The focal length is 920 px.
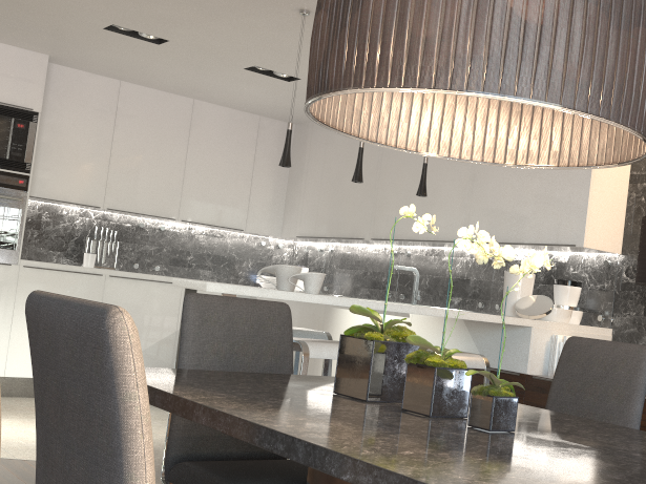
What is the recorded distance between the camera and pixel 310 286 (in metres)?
4.58

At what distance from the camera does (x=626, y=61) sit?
1.81 metres

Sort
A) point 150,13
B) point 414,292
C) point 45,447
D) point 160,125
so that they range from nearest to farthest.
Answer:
point 45,447
point 150,13
point 414,292
point 160,125

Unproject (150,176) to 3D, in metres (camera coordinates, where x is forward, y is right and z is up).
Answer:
(7.87, -1.37, 0.52)

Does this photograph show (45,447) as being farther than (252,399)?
No

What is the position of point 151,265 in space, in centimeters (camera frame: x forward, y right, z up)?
(824, -143, -20)

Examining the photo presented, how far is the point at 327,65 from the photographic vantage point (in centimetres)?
194

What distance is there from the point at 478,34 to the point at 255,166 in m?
6.68

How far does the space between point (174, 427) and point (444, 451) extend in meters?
1.43

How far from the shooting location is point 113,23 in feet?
19.7

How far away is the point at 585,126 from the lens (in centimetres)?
188

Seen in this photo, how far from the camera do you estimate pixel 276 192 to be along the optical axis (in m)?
8.46

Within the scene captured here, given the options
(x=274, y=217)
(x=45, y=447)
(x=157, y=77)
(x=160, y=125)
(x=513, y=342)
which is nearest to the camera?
(x=45, y=447)

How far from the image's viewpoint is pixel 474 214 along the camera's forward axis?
6.26m

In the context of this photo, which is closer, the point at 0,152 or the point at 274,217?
the point at 0,152

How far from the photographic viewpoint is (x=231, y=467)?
8.77ft

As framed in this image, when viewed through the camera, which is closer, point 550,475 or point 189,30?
point 550,475

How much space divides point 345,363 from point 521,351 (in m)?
3.09

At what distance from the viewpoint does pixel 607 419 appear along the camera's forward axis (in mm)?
2740

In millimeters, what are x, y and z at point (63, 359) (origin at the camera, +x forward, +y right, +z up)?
(1271, -332, -154)

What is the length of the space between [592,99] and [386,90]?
15.9 inches

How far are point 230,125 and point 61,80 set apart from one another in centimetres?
140

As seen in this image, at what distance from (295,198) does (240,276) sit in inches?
36.1
